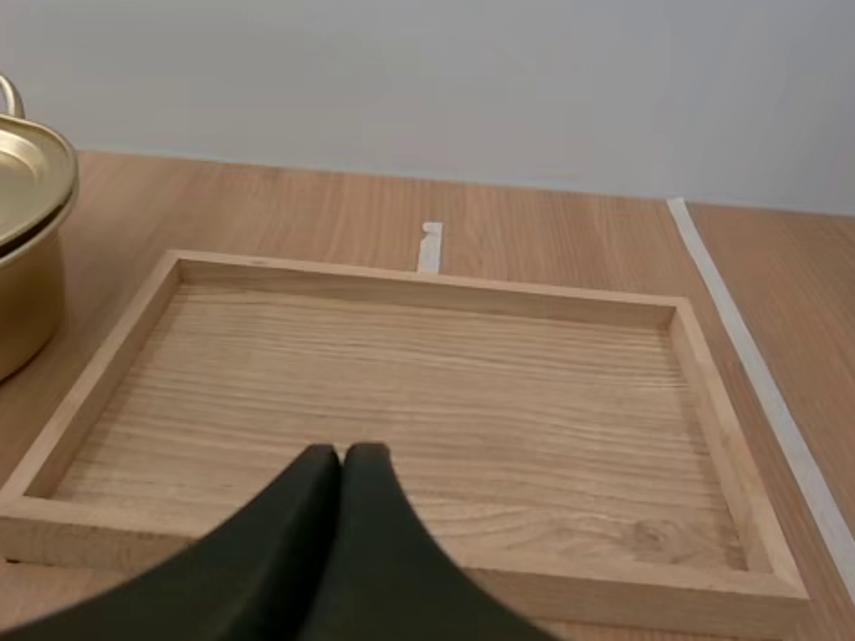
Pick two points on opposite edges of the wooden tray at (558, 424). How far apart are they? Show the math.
Real size ≈ 25.8 cm
Edge pixels: (62, 405), (756, 472)
Size in the image = √((756 - 62)² + (472 - 405)²) = 697 px
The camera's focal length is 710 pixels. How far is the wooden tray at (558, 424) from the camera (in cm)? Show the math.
Distance from the camera = focal length × real size / size in the image = 710 × 25.8 / 697 = 26.3 cm
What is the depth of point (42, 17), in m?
0.431
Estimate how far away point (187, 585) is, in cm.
6.6
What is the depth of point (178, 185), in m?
0.451
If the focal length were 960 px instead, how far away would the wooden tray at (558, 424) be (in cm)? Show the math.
Distance from the camera = focal length × real size / size in the image = 960 × 25.8 / 697 = 35.5 cm
